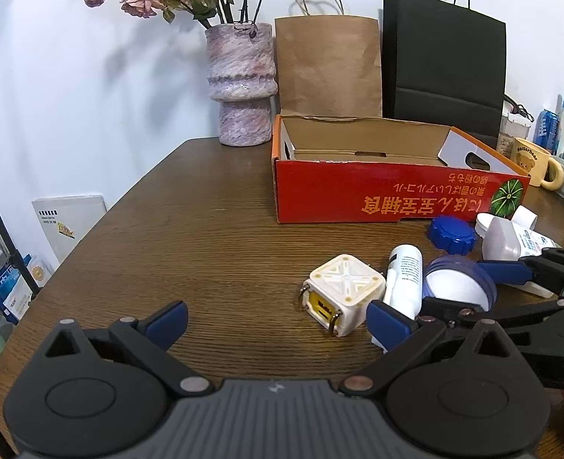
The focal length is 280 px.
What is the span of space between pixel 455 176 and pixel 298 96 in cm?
37.0

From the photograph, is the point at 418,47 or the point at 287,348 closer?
the point at 287,348

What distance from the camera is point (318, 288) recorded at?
175 millimetres

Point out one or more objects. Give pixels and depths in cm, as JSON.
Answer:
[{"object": "wood-grain bench", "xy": [204, 246], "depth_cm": 26.9}, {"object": "white wall", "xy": [73, 95], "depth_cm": 57.1}]

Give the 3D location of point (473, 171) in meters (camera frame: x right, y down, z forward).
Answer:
(0.209, -0.064, 0.250)

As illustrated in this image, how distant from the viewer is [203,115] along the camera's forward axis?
61.0cm

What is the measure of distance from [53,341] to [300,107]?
556 mm

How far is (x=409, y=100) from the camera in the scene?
0.445m

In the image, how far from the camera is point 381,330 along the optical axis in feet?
0.386

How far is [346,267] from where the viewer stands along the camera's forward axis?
190 mm

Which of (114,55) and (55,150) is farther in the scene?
(55,150)

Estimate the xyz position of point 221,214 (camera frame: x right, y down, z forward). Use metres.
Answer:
(-0.069, -0.017, 0.317)

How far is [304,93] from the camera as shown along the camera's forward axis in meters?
0.510

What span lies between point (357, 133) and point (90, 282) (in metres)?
0.454

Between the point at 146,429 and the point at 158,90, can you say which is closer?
the point at 146,429

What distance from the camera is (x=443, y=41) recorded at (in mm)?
373

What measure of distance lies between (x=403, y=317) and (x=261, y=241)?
0.599ft

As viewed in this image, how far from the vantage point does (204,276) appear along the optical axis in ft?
0.762
